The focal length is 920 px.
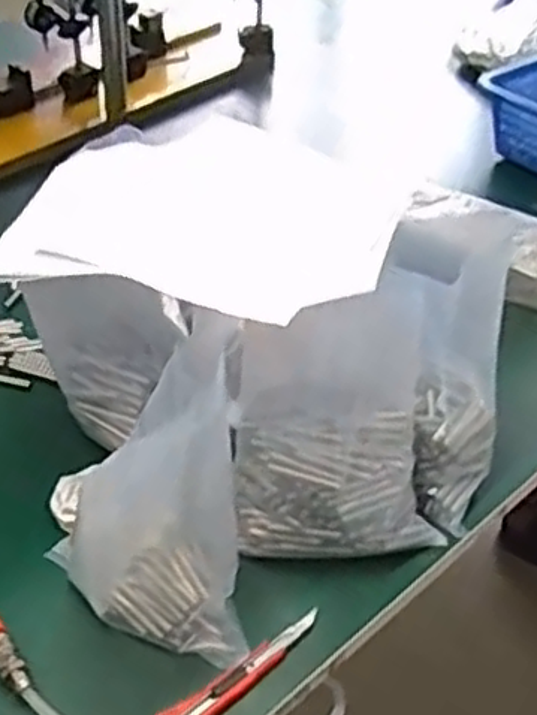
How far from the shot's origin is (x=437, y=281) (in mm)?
661

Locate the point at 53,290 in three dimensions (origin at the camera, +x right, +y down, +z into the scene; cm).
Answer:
(-18.3, -5.4, 77.8)

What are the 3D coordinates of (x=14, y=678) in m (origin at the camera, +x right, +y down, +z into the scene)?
(-0.180, 0.226, 0.615)

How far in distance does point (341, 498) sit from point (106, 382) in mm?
221

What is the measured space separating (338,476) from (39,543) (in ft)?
0.857

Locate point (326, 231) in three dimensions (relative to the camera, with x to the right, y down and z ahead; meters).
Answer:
(0.051, -0.110, 0.848)

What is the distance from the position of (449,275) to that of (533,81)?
78.2 cm

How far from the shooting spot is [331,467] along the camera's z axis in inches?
26.59

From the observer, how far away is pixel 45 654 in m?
0.685

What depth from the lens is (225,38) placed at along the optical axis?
1.600m

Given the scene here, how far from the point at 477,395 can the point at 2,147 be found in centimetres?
84.7

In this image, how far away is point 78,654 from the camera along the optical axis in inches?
27.02

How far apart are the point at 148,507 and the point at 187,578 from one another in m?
0.078

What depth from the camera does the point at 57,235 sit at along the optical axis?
72.4cm

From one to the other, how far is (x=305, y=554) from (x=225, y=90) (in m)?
1.004

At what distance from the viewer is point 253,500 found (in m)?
0.728

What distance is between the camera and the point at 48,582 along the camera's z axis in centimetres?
71.8

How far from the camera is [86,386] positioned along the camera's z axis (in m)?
0.769
